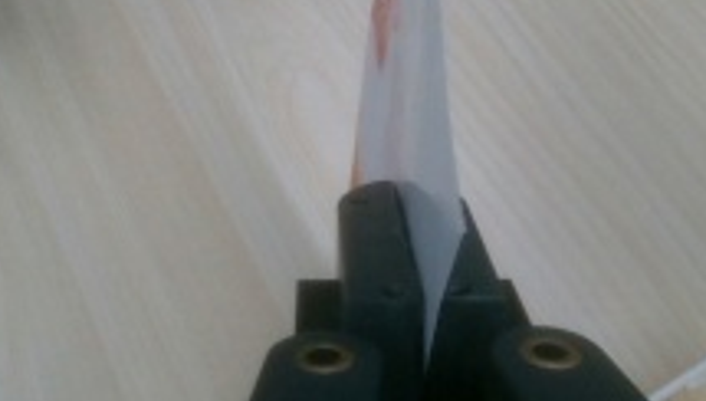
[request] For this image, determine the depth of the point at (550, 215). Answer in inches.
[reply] About 13.7 in from the camera.
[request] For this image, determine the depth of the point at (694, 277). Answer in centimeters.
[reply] I'd say 33.5 cm.
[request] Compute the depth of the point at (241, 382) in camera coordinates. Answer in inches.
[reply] The depth is 12.8 in.
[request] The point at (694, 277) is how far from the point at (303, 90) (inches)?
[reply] About 8.3 in, straight-line.
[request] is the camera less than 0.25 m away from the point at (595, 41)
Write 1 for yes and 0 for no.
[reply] 0
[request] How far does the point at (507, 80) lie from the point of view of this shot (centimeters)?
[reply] Looks like 37.2 cm.
